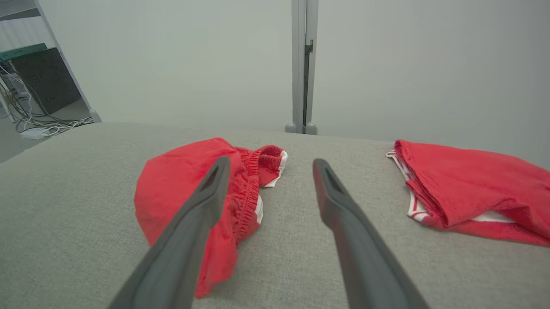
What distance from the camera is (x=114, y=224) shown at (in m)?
0.253

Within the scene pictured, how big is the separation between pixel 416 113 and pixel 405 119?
0.103ft

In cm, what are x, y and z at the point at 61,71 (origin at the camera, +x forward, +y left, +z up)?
(168.6, 177.5, 67.6)

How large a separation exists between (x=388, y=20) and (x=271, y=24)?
29.3 centimetres

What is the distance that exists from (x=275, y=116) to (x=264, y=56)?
193 millimetres

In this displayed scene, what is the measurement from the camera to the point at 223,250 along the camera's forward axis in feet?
0.515

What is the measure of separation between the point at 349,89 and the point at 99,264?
646mm

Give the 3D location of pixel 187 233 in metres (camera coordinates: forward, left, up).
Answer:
(0.065, 0.026, -0.025)

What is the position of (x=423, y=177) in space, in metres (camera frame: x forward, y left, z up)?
(0.263, -0.192, -0.032)

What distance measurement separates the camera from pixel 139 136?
17.99 inches

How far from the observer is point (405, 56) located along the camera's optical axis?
53.0 cm

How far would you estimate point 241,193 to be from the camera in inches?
8.54

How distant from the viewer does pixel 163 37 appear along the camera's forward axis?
670mm

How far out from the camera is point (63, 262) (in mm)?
217

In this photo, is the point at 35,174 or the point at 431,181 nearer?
the point at 431,181

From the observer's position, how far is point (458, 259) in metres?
0.196

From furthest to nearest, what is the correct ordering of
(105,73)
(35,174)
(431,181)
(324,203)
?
(105,73) > (35,174) > (431,181) > (324,203)

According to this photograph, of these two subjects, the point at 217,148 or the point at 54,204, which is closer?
the point at 217,148

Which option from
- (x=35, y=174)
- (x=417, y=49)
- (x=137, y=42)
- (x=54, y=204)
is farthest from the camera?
(x=137, y=42)

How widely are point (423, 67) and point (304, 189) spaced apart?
0.505 meters

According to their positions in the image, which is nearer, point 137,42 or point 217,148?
point 217,148

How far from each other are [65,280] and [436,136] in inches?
32.87

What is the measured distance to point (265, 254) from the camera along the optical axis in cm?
21.1
